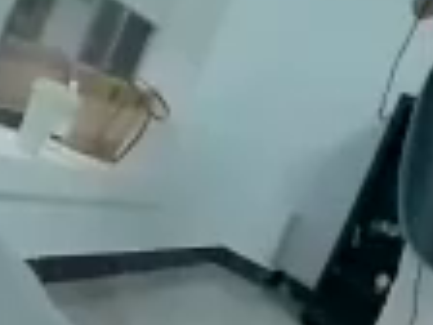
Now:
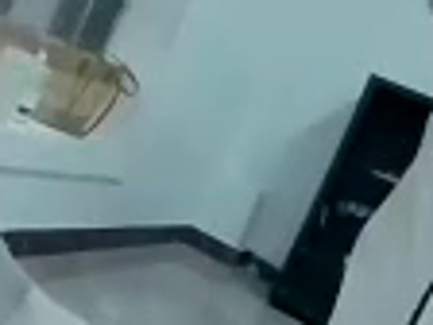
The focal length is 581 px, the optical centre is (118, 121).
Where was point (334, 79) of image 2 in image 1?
[363, 97]
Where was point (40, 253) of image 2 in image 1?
[72, 278]
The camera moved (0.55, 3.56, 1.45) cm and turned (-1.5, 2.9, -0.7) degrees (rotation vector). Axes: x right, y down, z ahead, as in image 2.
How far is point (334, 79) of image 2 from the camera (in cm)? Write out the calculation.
In image 1: (363, 97)
Lens distortion: too large to triangulate
Estimated depth ≈ 309.7 cm
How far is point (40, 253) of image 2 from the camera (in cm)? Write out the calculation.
In image 1: (72, 278)
Lens distortion: small
Without the rotation = (72, 278) rotated by (1.5, -2.9, 0.7) degrees = (41, 262)
Parallax in y = 262 - 253 = 9 px, too small to triangulate
Estimated depth ≈ 238.3 cm
